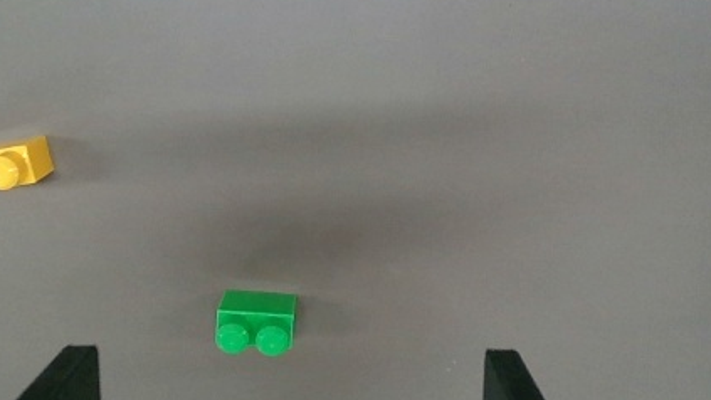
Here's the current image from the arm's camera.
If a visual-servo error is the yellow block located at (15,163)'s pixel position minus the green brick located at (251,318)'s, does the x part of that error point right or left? left
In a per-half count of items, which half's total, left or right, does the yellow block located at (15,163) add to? left
